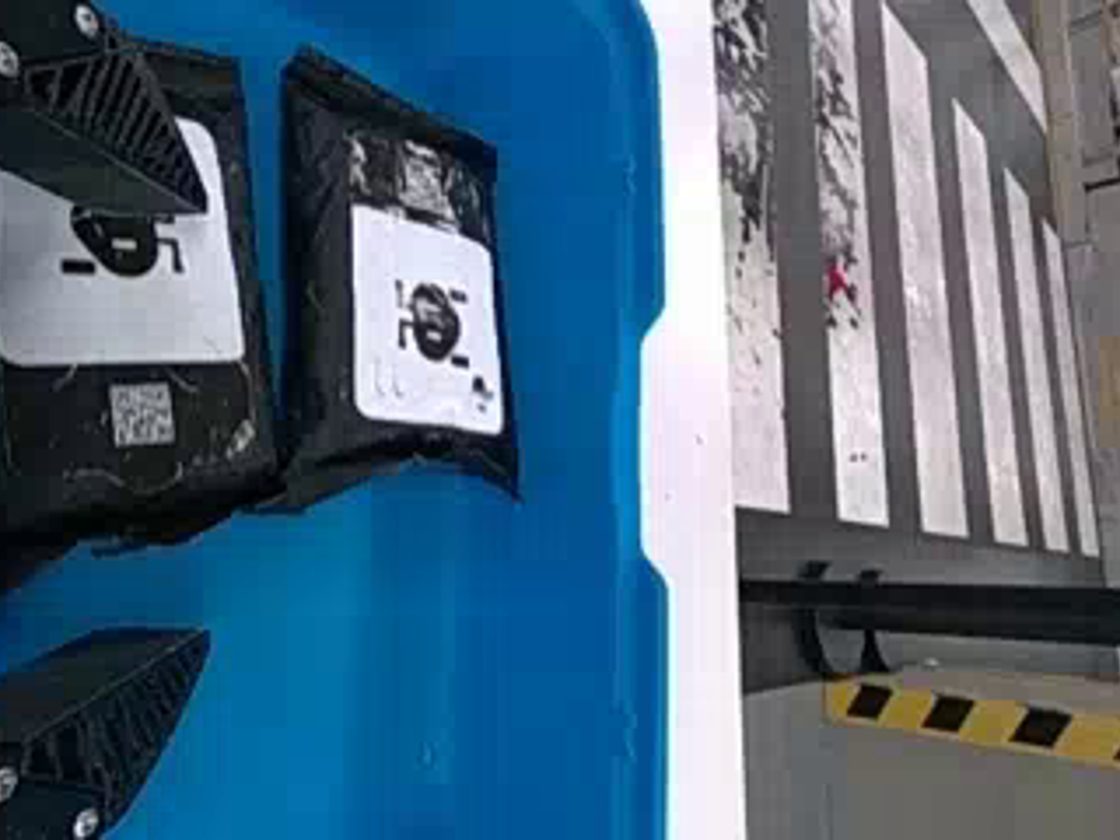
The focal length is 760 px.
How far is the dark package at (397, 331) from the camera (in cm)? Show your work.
Actual span ≈ 12.0 cm
Edges: (397, 99), (397, 467)
Span in pixels = 467 - 99 = 368 px
Depth = focal length · actual span / span in pixels = 760 · 12.0 / 368 = 24.8 cm
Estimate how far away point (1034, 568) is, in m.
3.604
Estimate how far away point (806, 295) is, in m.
2.281
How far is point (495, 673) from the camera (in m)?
0.251
